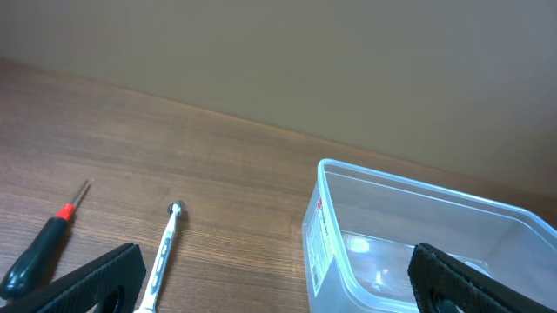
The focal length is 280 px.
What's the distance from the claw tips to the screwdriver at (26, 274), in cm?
23.3 cm.
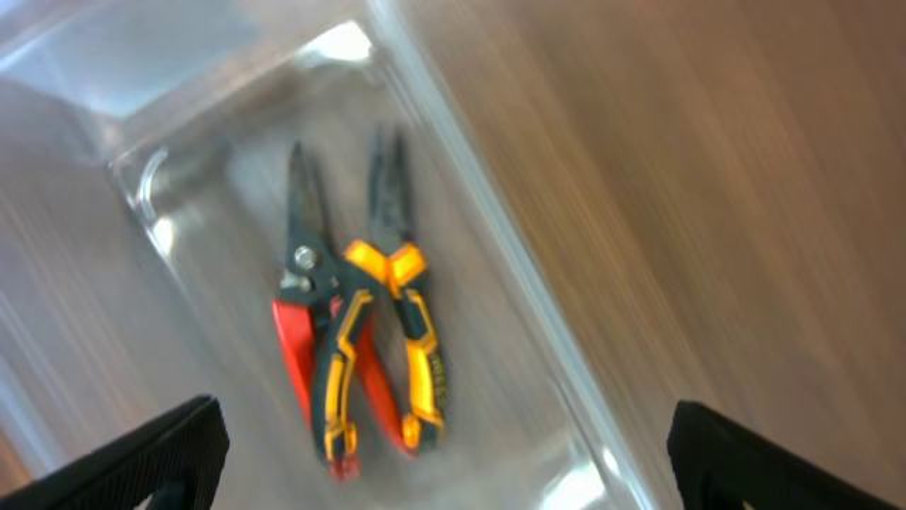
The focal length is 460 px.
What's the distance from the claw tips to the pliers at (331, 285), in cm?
15.0 cm.
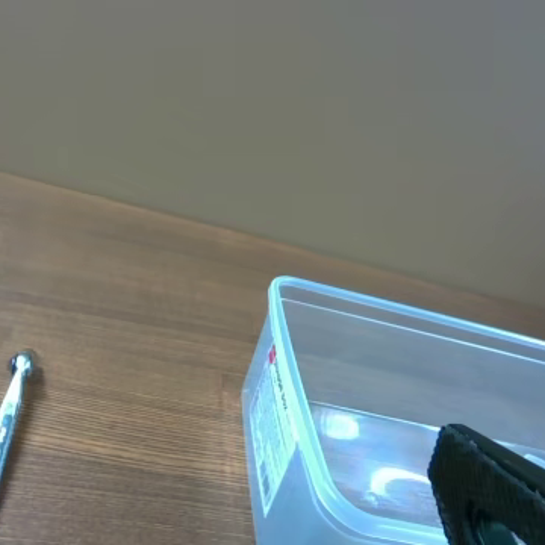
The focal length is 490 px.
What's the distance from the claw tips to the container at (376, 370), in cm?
31.0 cm.
